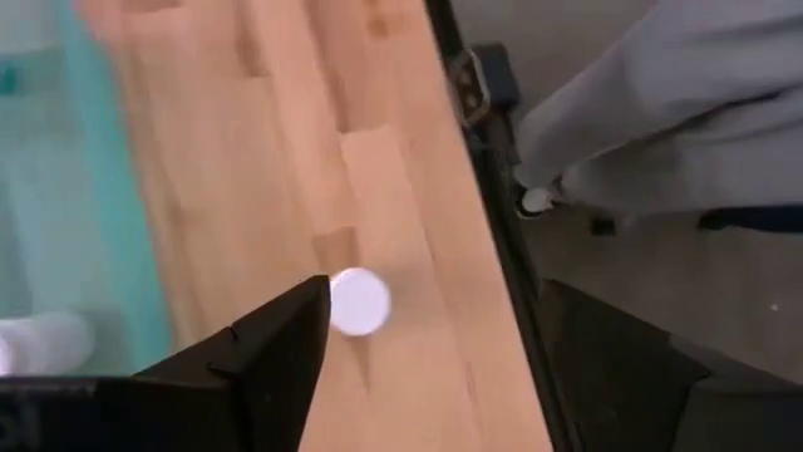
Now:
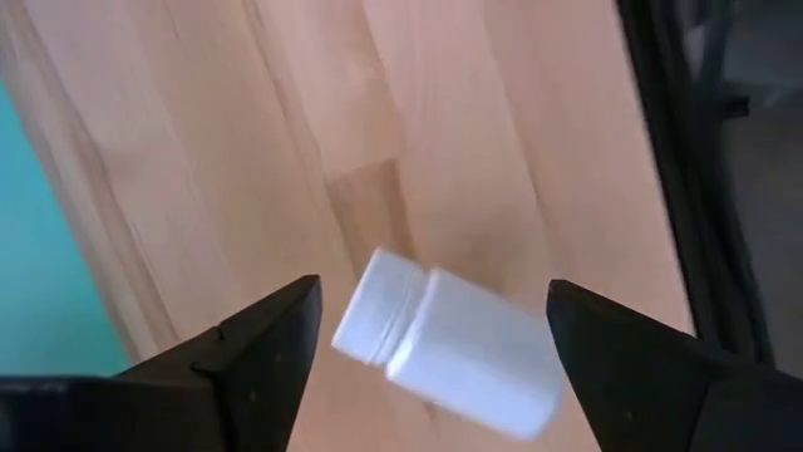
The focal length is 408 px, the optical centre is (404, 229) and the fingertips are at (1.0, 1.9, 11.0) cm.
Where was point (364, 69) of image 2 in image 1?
[340, 177]
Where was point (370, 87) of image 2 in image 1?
[343, 186]
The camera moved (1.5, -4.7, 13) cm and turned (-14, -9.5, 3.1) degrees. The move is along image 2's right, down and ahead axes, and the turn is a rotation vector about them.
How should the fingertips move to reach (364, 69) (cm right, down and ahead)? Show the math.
Same point in image 1: (340, 177)
Lens distortion: small
Without the rotation = (340, 177) rotated by (14, 9.5, -3.1) degrees = (401, 73)
Parallax in x = 401 - 364 = 37 px
Pixels from centre = 401 - 404 = -3 px
Depth = (focal length · move right - pixels from centre · move ahead) / parallax = (408 · 1.5 - (-3) · 13) / 37 = (612 - (-39)) / 37 = 651 / 37 = 17.6 cm
Right of the camera = (x - centre x) · depth / focal length = (364 - 404) · 17.6 / 408 = -1.7 cm
Down from the camera = (y - centre y) · depth / focal length = (69 - 229) · 17.6 / 408 = -6.9 cm
From the fingertips = (right, down, depth) - fingertips = (-1.7, -6.9, 17.6) - (1.0, 1.9, 11.0) = (-2.7, -8.8, 6.6) cm
Is that point where the fingertips would close? no
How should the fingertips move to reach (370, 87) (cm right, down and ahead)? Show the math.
Same point in image 1: (343, 186)
Lens distortion: small
Without the rotation = (343, 186) rotated by (14, 9.5, -3.1) degrees = (405, 83)
Parallax in x = 405 - 370 = 35 px
Pixels from centre = 405 - 404 = 1 px
Depth = (focal length · move right - pixels from centre · move ahead) / parallax = (408 · 1.5 - 1 · 13) / 35 = (612 - 13) / 35 = 599 / 35 = 17.1 cm
Right of the camera = (x - centre x) · depth / focal length = (370 - 404) · 17.1 / 408 = -1.4 cm
Down from the camera = (y - centre y) · depth / focal length = (87 - 229) · 17.1 / 408 = -6.0 cm
From the fingertips = (right, down, depth) - fingertips = (-1.4, -6.0, 17.1) - (1.0, 1.9, 11.0) = (-2.4, -7.9, 6.1) cm
Is that point where the fingertips would close? no
